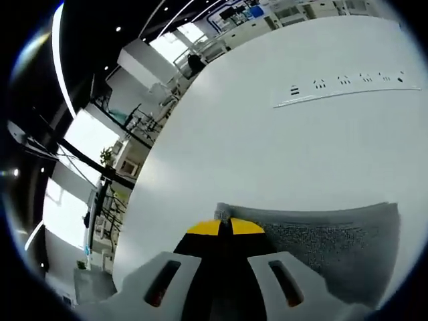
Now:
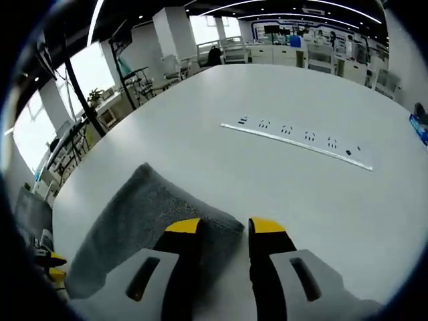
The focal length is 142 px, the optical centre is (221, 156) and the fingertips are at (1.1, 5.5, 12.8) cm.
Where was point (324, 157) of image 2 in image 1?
[389, 92]
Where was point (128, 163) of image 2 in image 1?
[176, 201]
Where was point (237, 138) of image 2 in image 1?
[304, 110]
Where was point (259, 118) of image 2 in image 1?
[308, 81]
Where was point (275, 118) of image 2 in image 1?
[322, 74]
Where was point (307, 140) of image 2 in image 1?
[367, 82]
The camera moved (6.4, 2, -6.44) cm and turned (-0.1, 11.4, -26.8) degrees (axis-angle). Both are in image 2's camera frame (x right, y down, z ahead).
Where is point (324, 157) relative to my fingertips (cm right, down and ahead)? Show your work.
Match in image 1: (389, 92)
Lens distortion: too large to triangulate
Estimated depth ≈ 16.6 cm
Right of the camera ≈ 14.9 cm
Down from the camera ≈ 0.1 cm
Offset = (right, down, depth) - fingertips = (14.9, 0.1, 16.6) - (1.1, 5.5, 12.8) = (13.8, -5.4, 3.8) cm
Is that point where the fingertips would close? no
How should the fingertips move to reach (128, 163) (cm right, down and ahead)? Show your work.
Match in image 1: (176, 201)
Lens distortion: too large to triangulate
Estimated depth ≈ 24.9 cm
Right of the camera ≈ -19.3 cm
Down from the camera ≈ 1.4 cm
Offset = (right, down, depth) - fingertips = (-19.3, 1.4, 24.9) - (1.1, 5.5, 12.8) = (-20.4, -4.1, 12.1) cm
Is that point where the fingertips would close? no
